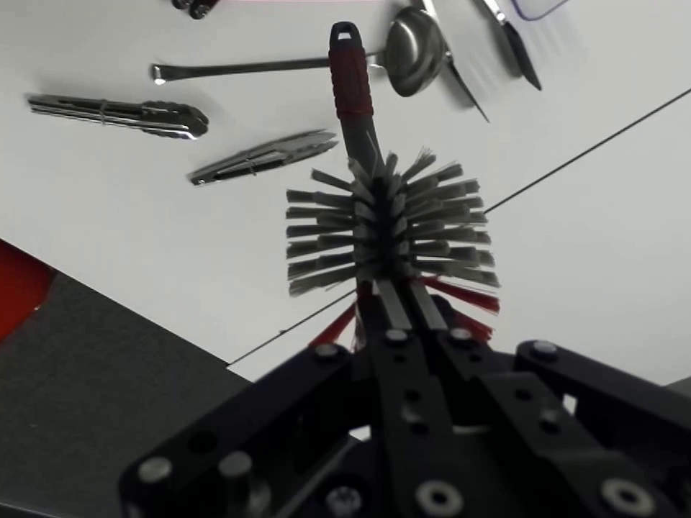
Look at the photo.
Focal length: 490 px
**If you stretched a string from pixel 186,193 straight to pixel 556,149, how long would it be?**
About 50.9 centimetres, straight-line.

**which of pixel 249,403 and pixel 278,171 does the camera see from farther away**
It's pixel 278,171.

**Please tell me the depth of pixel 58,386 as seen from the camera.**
Pixel 58,386 sits about 215.8 centimetres away.

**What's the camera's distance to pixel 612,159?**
Approximately 71.2 centimetres.

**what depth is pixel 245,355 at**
Roughly 94.6 centimetres.

